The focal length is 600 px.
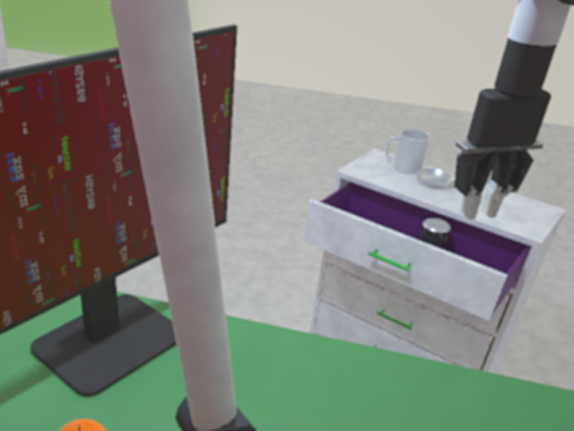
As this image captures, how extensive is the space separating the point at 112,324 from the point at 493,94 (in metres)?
0.67

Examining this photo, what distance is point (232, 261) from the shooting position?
2824 mm

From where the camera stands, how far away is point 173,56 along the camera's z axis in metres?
0.39

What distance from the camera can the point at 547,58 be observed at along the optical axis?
66.0 centimetres

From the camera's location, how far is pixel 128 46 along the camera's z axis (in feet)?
1.26

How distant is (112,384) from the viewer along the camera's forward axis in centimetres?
89.8

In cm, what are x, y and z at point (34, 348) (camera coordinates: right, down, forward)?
(-41.3, 21.6, 93.8)

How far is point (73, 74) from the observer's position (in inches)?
29.46

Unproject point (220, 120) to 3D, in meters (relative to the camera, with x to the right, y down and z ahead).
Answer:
(-0.111, -0.154, 1.006)

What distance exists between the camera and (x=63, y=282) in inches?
33.53

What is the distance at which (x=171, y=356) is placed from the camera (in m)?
0.97

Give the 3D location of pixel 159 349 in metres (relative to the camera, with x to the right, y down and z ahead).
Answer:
(-0.211, 0.222, 0.970)

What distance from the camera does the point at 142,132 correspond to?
0.42 meters
